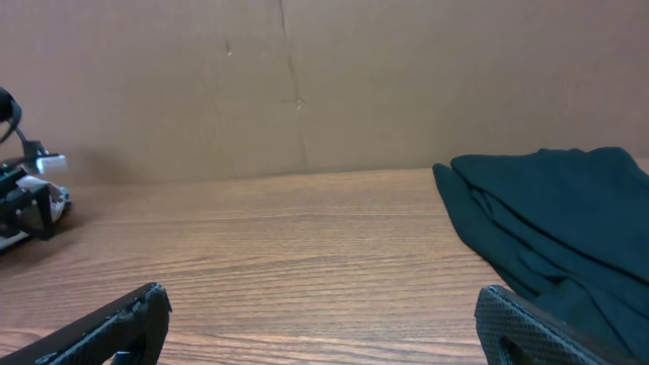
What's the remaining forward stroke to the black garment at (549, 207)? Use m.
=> 0.296 meters
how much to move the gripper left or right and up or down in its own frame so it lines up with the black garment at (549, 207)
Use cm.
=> 28.9 centimeters right; 13.2 centimeters down
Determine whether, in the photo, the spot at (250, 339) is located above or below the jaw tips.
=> below
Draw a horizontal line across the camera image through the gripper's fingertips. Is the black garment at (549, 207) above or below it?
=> above
